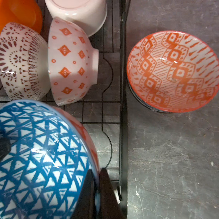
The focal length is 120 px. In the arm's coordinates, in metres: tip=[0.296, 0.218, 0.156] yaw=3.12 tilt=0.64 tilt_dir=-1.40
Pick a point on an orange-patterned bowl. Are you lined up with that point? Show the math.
Orange-patterned bowl: pixel (173, 72)
Going straight down, the gripper lands at: (104, 147)
Gap right in the picture ≈ 0.120 m
Gap up in the picture ≈ 0.120 m
Picture right, in the arm's axes = (cos(yaw), sin(yaw)) = (cos(3.12), sin(3.12)) = (-1.000, 0.022)
Picture up, in the arm's axes = (-sin(yaw), cos(yaw)) = (-0.022, -1.000)
Move = gap right × picture right + gap up × picture up = 0.120 × (-1.000, 0.022) + 0.120 × (-0.022, -1.000) = (-0.123, -0.117) m
New position = tip + move = (0.296, 0.218) + (-0.123, -0.117) = (0.173, 0.101) m
Length of the move = √((-0.123)² + (-0.117)²) = 0.170 m
Lined up (within 0.02 m)? 0.170 ≥ 0.02, so no
